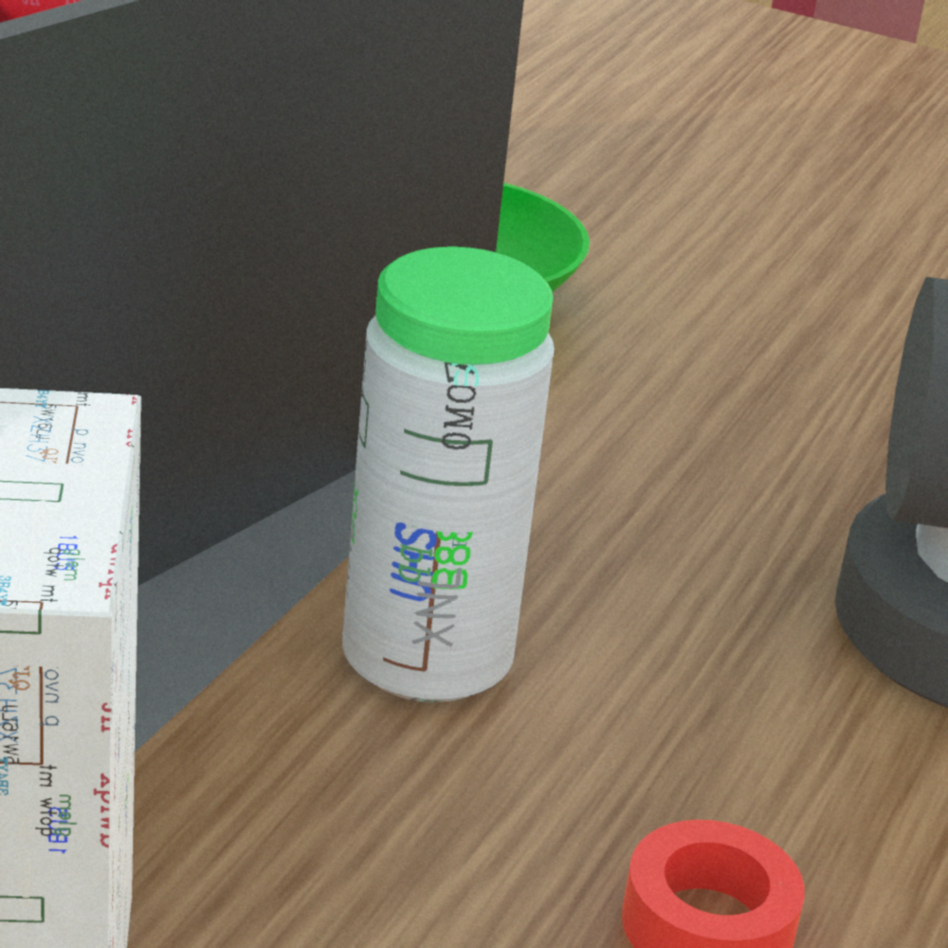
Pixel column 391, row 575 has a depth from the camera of 71.6 centimeters.
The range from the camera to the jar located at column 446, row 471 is 69.0 centimeters.
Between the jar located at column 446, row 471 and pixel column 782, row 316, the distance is 37.0 centimeters.
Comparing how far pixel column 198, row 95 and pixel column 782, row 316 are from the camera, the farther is pixel column 782, row 316.
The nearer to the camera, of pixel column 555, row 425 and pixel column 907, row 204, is pixel column 555, row 425.
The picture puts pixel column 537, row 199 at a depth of 103.3 centimeters.
